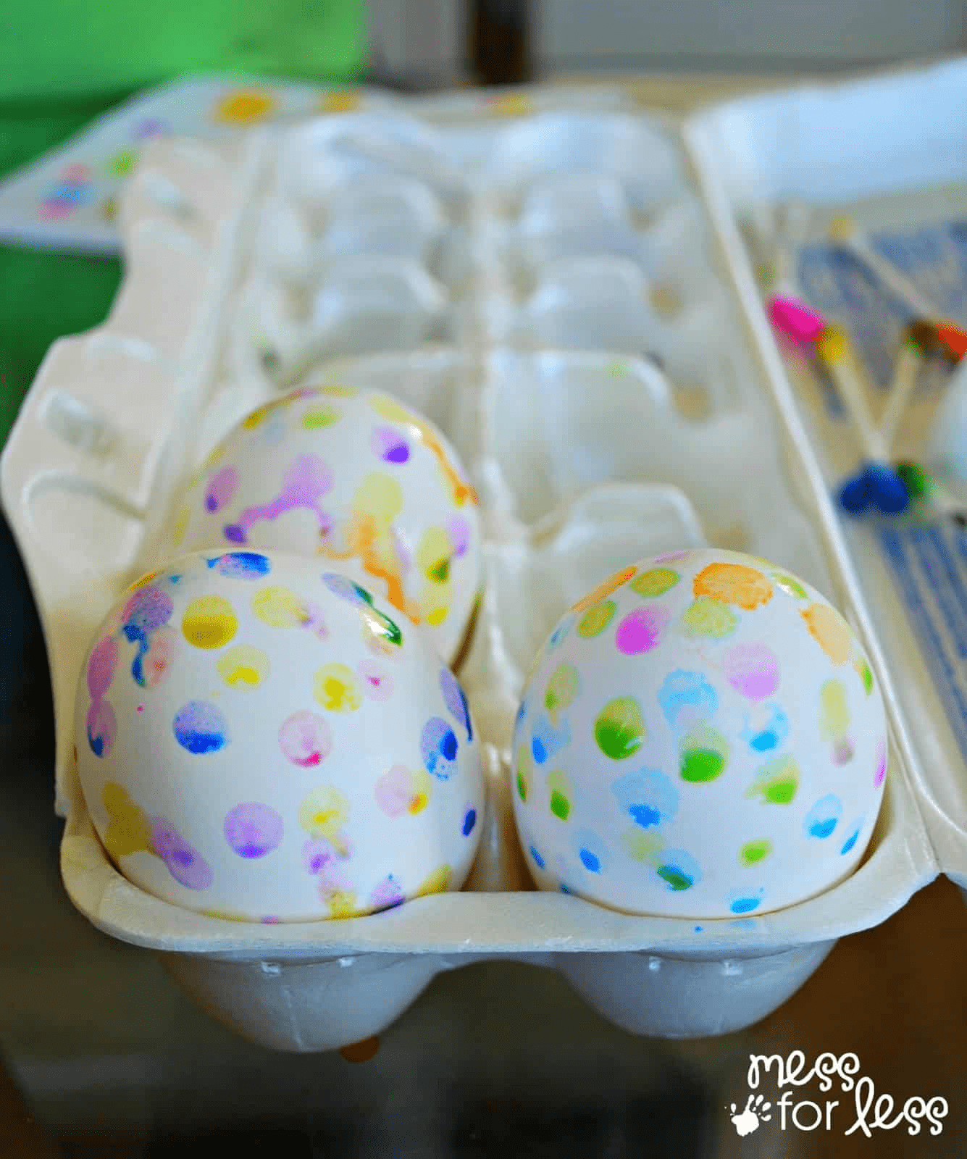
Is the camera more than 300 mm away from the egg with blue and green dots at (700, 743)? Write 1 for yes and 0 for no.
0
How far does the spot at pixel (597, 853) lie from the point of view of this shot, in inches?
8.4 in
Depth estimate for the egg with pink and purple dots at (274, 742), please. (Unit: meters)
0.210 m
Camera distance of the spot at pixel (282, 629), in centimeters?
21.5 cm
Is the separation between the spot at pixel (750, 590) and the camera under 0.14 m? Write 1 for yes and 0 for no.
0
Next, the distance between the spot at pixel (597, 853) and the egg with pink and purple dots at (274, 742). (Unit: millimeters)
38 mm
